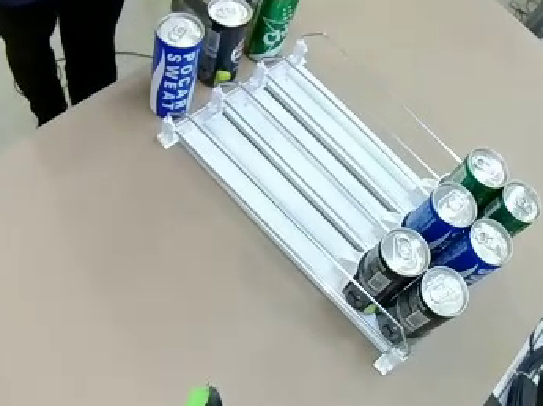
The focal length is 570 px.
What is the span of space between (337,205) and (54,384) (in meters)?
0.381

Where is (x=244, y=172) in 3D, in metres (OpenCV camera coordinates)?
(-0.032, -0.036, 0.674)

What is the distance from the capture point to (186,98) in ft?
2.195

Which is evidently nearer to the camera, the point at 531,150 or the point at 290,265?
the point at 290,265

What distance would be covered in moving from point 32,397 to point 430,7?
0.842 meters

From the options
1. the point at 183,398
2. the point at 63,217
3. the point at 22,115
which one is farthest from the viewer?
the point at 22,115

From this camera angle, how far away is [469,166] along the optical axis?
58.3 centimetres

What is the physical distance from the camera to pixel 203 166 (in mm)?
670

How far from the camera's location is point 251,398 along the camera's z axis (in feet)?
1.833

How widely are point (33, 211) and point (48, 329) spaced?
0.440 ft

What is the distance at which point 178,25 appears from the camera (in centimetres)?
59.5

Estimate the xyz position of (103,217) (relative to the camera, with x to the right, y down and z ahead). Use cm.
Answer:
(-18.7, 1.5, 61.3)

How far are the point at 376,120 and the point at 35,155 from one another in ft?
1.461

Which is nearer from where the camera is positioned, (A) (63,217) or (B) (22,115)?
(A) (63,217)

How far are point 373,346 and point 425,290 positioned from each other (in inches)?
5.04

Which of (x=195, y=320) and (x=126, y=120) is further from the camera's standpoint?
(x=126, y=120)

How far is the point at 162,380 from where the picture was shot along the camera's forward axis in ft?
1.798

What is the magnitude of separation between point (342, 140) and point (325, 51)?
16.1 cm

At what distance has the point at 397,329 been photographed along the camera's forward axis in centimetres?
58.1

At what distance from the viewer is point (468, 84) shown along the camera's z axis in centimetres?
85.2

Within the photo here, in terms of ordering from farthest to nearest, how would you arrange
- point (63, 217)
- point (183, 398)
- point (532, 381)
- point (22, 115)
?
point (22, 115) → point (532, 381) → point (63, 217) → point (183, 398)

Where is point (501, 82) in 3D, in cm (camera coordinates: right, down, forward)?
(37.5, -20.4, 87.6)

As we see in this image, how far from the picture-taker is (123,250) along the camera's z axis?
0.601 meters
